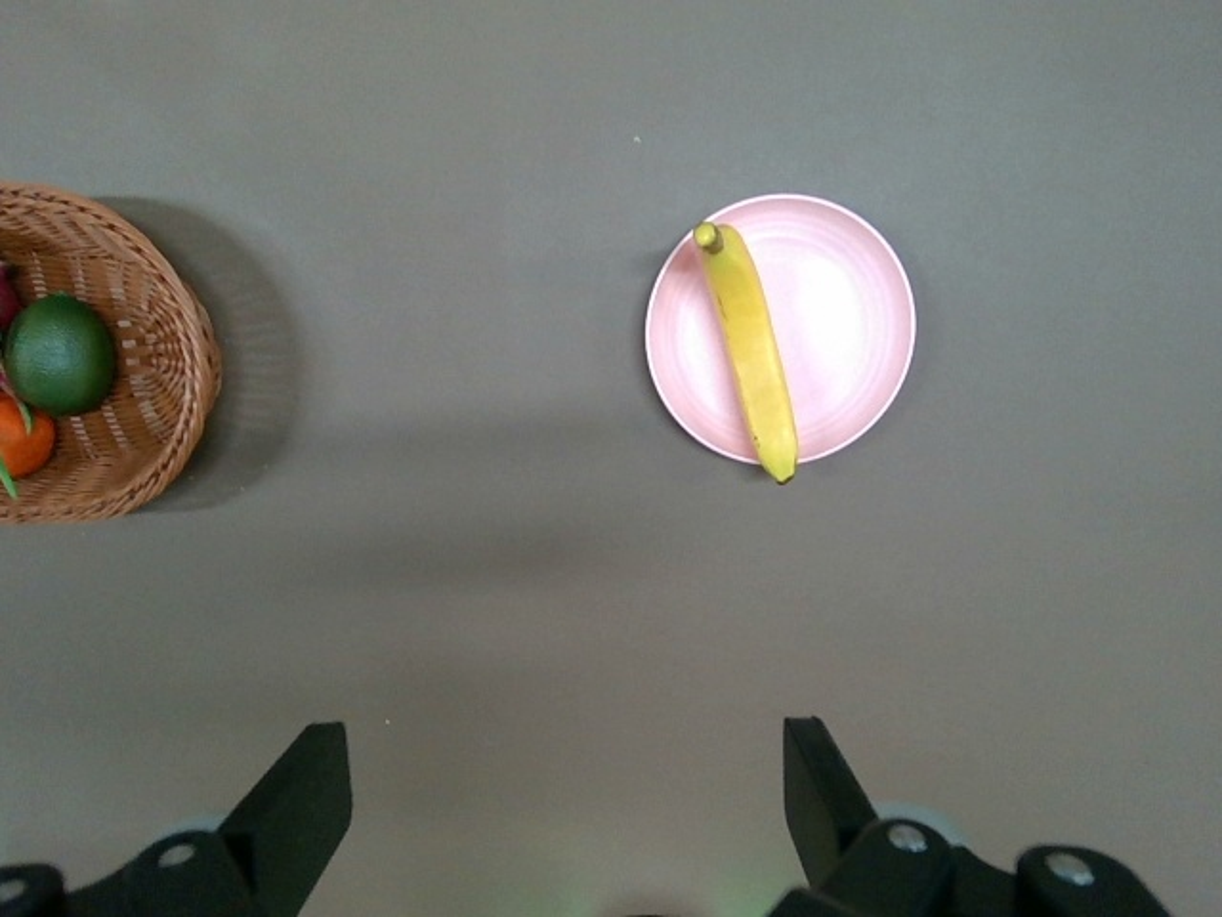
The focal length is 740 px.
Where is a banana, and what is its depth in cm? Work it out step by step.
Position in the image: (732, 276)
Opposite edges: (717, 227), (789, 478)
Size in the image = sqrt((789 - 717)^2 + (478 - 227)^2) = 261 px
Physical size: about 18.7 cm
Depth = focal length * physical size / size in the image = 740 * 18.7 / 261 = 53.0 cm
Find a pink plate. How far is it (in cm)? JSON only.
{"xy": [837, 291], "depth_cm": 54.9}
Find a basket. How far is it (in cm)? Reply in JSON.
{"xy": [121, 453], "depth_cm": 59.8}
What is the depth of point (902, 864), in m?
0.097
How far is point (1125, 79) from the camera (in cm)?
51.6
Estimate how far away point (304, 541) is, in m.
0.622
